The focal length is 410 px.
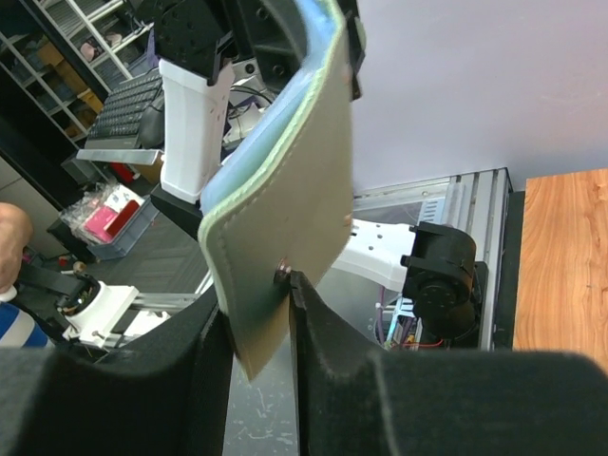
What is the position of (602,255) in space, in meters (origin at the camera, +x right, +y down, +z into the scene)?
(0.357, 0.032, 0.505)

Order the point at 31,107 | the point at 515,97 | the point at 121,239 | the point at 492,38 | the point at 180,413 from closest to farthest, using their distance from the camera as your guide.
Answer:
the point at 180,413 → the point at 492,38 → the point at 515,97 → the point at 121,239 → the point at 31,107

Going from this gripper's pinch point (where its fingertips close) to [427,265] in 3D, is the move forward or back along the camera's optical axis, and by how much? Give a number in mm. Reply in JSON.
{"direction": "forward", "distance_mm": 275}

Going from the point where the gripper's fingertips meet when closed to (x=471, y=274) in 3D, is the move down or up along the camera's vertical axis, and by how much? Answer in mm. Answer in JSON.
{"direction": "down", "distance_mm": 30}

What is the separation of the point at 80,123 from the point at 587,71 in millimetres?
4596

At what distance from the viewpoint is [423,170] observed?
2.477 feet

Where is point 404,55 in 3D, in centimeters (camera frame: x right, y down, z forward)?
(15.0, -25.9, 61.8)

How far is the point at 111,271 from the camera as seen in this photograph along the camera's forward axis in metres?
3.231

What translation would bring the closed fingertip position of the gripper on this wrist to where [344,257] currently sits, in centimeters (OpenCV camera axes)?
(6.0, 1.5, 32.1)

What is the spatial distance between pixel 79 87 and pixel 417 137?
4.289m

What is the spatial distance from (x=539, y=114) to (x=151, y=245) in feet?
9.979

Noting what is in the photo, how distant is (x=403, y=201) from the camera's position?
75.6 centimetres

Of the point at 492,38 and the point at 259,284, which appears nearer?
the point at 259,284

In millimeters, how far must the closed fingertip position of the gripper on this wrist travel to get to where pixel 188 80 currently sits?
263

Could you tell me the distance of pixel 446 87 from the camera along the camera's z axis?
0.631m

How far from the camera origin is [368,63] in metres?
0.645

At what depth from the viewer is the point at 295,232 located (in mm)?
123

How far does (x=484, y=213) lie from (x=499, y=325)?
0.197 metres

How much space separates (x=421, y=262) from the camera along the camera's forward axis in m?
0.426

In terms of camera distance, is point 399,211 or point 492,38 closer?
point 492,38

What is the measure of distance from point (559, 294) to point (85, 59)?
4.411m

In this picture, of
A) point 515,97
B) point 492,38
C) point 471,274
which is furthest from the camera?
point 515,97

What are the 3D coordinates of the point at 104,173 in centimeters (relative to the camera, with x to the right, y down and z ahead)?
(-212.0, -57.9, 420.2)

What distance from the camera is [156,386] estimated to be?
0.053 m

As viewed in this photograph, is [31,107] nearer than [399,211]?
No

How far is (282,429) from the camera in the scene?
531mm

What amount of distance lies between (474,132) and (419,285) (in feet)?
1.135
